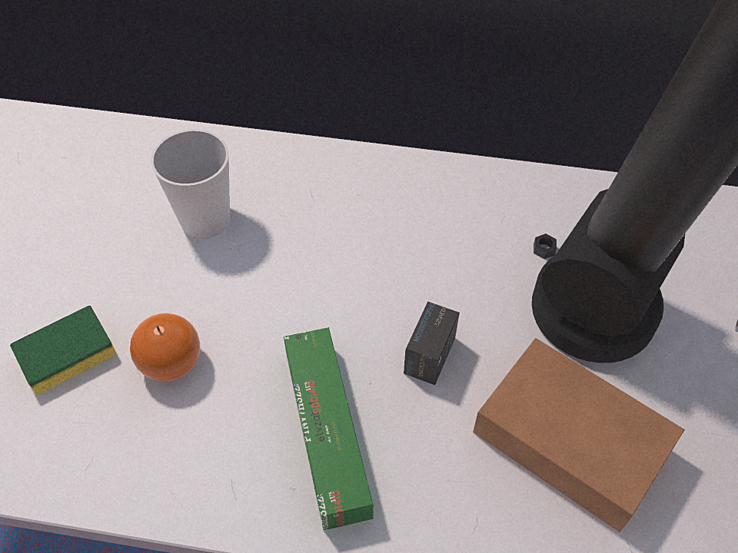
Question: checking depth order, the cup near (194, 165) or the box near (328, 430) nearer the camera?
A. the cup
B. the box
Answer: B. the box

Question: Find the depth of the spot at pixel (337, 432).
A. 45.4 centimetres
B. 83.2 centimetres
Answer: B. 83.2 centimetres

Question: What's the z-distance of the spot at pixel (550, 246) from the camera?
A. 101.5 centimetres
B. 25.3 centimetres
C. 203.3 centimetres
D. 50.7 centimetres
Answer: A. 101.5 centimetres

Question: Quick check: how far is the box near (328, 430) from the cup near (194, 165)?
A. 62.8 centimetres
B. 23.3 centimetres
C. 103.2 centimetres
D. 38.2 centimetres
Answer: D. 38.2 centimetres

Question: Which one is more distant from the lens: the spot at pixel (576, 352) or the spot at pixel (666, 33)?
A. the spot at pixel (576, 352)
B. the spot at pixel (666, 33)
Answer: B. the spot at pixel (666, 33)

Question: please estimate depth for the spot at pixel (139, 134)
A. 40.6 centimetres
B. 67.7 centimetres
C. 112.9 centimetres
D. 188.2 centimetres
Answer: C. 112.9 centimetres

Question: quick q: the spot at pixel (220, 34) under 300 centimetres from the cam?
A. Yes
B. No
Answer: A. Yes

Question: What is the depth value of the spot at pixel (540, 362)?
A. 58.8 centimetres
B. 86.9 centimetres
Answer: B. 86.9 centimetres

